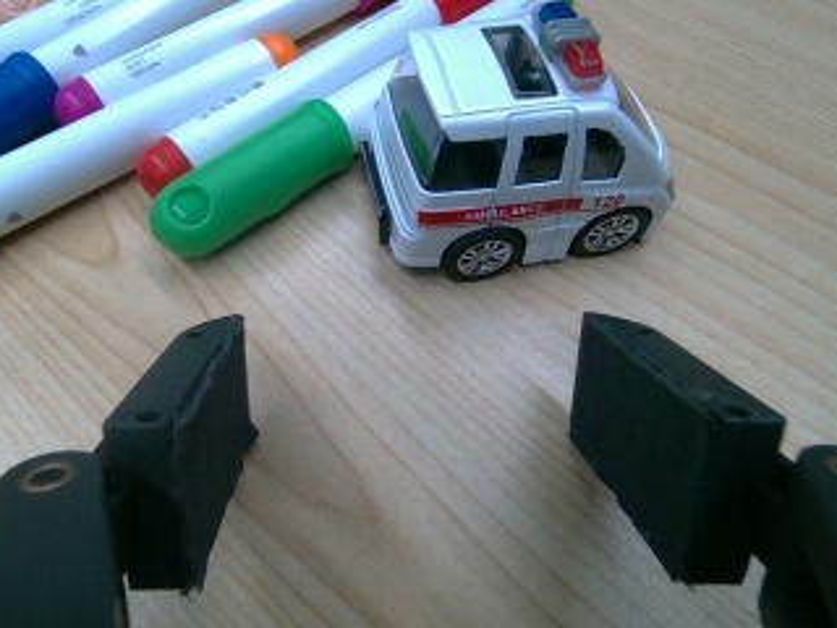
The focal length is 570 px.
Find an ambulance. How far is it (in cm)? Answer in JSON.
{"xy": [519, 160], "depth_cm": 10.1}
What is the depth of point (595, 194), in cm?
10.9
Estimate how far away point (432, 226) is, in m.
0.109
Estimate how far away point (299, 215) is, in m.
0.133
